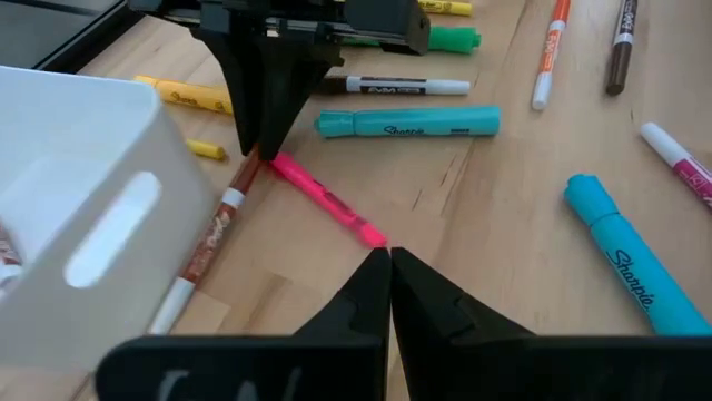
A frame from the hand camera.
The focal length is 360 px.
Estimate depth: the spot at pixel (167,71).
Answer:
33.7 cm
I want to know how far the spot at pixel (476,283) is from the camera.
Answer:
18.8 cm
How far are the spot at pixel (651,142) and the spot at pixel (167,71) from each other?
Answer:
38.6 cm
